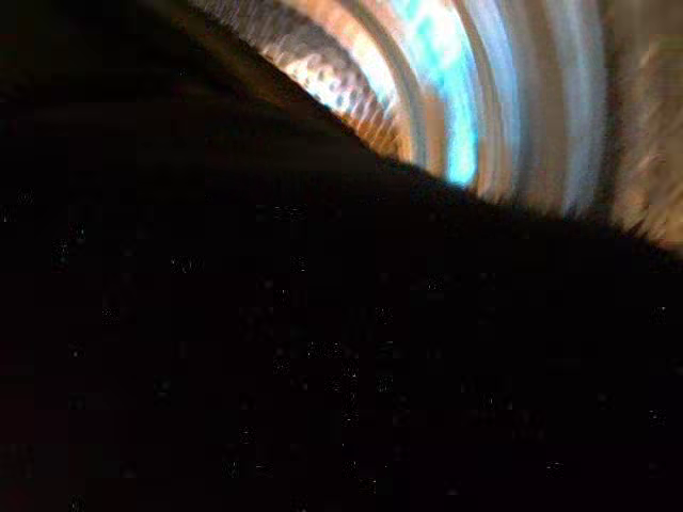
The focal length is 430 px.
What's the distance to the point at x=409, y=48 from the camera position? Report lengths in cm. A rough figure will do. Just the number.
40

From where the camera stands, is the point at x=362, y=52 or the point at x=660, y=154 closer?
point at x=660, y=154

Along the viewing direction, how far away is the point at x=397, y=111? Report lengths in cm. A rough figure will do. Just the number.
43

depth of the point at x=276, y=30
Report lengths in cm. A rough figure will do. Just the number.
42

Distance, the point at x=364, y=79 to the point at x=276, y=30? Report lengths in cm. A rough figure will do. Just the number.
10

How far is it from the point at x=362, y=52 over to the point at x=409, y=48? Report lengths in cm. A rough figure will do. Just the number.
5

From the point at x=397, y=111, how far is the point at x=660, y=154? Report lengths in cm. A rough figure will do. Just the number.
22

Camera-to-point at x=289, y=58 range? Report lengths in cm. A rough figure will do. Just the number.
43

